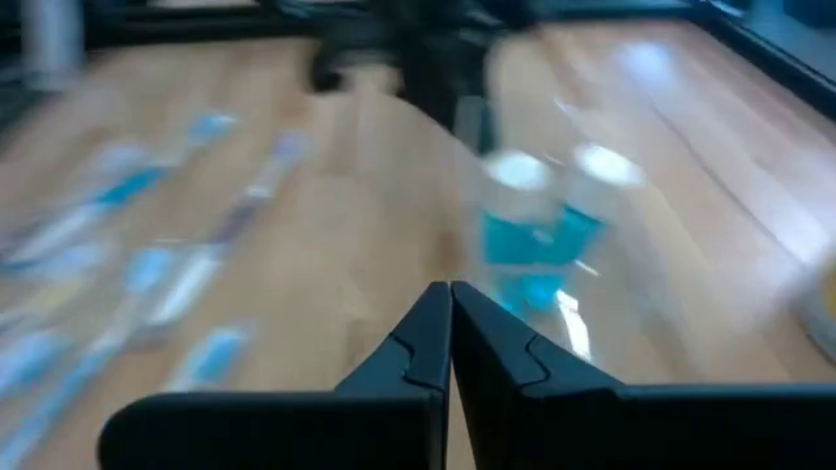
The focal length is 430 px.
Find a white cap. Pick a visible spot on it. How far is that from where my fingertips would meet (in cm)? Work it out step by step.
Where the fingertips would meet: pixel (457, 304), depth ≈ 10.9 cm
White cap: pixel (605, 174), depth ≈ 17.1 cm
Forward = object depth - fingertip depth = 17.1 - 10.9 = 6.2 cm
Right of the fingertips ≈ 6.6 cm
Down from the fingertips ≈ -4.1 cm
Total distance = √(forward² + right² + down²) = √(6.2² + 6.6² + (-4.1)²) = 9.9 cm
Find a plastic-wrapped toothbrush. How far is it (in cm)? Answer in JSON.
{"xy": [80, 217], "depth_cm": 29.6}
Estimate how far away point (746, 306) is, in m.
0.238
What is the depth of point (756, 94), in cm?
39.5
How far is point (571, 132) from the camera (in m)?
0.362
